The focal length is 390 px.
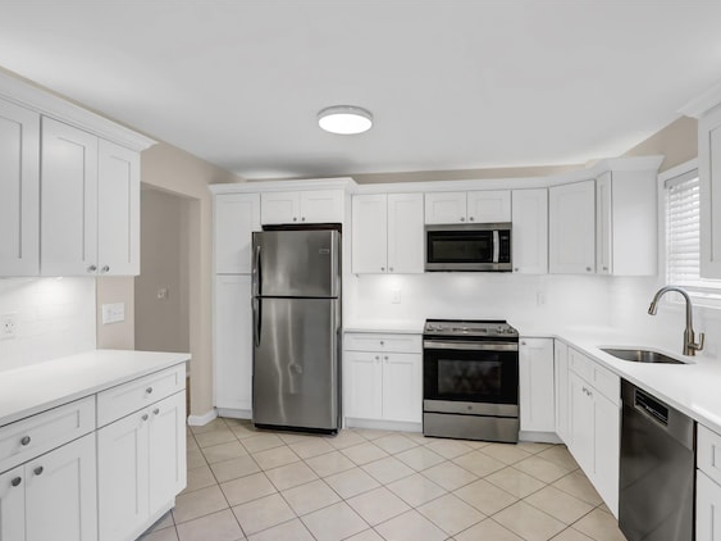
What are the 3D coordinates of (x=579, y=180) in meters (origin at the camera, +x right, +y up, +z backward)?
(1.82, 0.75, -3.25)

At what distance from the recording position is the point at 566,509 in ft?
7.72

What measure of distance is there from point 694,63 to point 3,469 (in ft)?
11.2

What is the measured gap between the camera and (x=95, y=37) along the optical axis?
1693mm

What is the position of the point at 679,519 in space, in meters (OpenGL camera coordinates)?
(1.26, -0.99, -1.55)

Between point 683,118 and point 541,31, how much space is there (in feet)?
5.28

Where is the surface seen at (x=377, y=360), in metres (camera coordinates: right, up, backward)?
(0.15, -0.81, -3.50)

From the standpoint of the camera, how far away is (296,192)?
3588mm

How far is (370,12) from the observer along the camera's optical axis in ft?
5.00

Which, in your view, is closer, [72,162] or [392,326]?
[72,162]

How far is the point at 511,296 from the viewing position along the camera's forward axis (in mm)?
3825

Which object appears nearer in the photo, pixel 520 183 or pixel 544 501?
pixel 544 501

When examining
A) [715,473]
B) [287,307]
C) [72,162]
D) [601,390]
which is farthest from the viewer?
[287,307]

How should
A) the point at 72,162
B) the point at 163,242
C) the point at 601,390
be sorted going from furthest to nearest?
1. the point at 163,242
2. the point at 601,390
3. the point at 72,162

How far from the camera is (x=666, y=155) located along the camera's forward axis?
9.05 feet

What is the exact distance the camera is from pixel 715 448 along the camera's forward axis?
53.8 inches

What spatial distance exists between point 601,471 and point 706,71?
226 cm

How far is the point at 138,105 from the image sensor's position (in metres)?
2.41

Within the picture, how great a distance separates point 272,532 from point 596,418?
6.64 feet

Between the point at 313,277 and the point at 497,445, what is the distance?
2.06 m

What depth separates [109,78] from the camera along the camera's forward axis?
6.78ft

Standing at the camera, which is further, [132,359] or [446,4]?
[132,359]

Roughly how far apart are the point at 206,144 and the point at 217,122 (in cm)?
55
